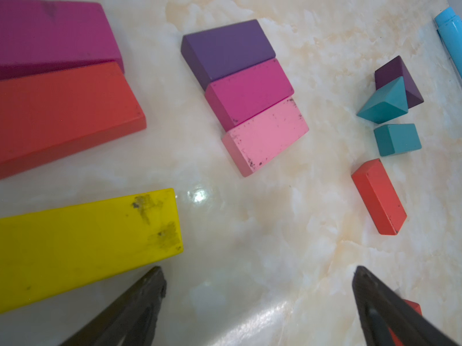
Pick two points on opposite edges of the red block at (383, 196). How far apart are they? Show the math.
Real size ≈ 3.1 cm
Edge pixels: (365, 205), (395, 191)
Size in pixels = √((395 - 365)² + (205 - 191)²) = 33 px
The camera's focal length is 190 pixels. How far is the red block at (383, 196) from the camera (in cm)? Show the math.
Depth = focal length × real size / size in pixels = 190 × 3.1 / 33 = 17.8 cm
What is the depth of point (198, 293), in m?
0.104
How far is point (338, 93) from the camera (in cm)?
19.6
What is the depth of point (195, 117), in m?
0.122
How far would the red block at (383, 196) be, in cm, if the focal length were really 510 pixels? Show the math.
Depth = focal length × real size / size in pixels = 510 × 3.1 / 33 = 47.9 cm
